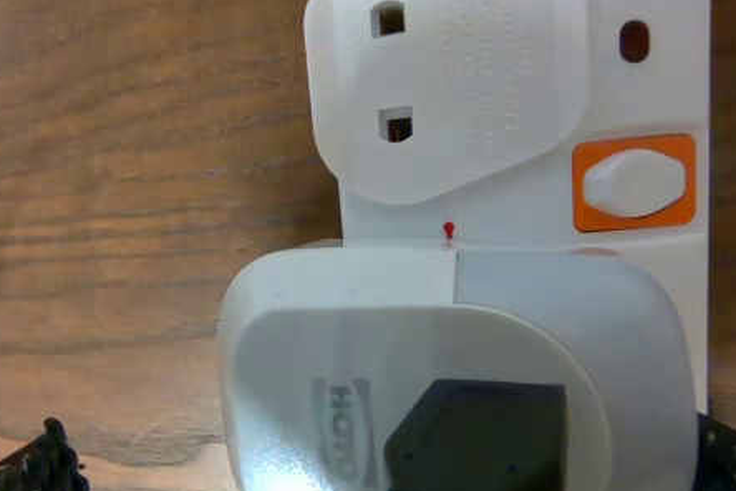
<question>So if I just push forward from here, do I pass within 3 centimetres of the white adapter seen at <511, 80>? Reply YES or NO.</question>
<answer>NO.</answer>
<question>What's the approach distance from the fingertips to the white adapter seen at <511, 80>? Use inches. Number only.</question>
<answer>0.9</answer>
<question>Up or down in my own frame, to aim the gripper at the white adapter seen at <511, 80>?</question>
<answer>up</answer>
